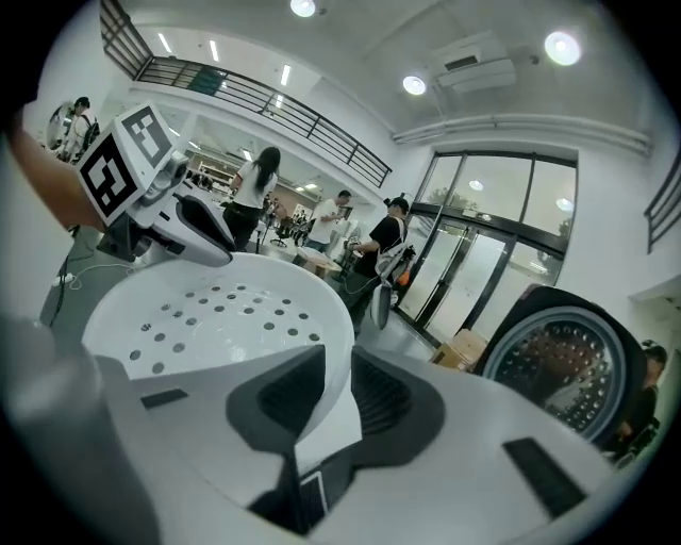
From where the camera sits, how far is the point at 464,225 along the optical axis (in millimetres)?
2750

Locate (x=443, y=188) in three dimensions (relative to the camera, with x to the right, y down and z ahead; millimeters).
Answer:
(2504, -1967, 3335)

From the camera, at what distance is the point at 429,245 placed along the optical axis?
11.017ft

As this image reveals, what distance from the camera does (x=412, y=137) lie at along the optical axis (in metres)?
3.662

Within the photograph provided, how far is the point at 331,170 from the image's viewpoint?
3747 mm

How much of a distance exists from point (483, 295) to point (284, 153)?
519.4 centimetres

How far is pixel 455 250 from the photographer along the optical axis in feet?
9.283

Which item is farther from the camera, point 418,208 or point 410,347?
point 418,208

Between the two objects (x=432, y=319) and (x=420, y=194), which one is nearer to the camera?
(x=432, y=319)

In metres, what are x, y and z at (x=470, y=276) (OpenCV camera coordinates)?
(2.383, 0.139, 2.493)

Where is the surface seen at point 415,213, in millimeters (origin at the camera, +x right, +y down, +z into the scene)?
(1929, -1443, 3855)

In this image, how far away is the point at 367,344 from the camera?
207.0 centimetres

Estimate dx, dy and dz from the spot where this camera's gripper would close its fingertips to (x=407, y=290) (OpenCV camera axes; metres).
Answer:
(1.533, 0.445, 3.466)

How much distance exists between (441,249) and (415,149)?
3192mm

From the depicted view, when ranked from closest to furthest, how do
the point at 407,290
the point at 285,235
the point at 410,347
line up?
the point at 410,347 → the point at 407,290 → the point at 285,235

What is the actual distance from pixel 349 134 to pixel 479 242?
4083 millimetres

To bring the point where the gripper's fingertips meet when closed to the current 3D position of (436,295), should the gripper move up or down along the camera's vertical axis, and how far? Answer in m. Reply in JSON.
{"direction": "down", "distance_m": 0.488}

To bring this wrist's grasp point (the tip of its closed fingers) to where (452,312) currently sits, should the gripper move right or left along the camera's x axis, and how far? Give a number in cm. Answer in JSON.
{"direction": "right", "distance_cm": 209.7}

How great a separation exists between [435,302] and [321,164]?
13.494 feet

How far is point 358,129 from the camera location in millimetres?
3645

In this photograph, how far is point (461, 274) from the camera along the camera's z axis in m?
2.652

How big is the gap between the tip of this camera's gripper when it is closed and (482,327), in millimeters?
3241

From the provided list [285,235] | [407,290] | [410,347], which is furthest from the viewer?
[285,235]

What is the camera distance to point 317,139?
11.163 ft

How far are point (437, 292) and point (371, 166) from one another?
3904mm

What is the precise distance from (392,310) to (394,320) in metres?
0.531

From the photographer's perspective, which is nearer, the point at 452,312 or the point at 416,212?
the point at 452,312
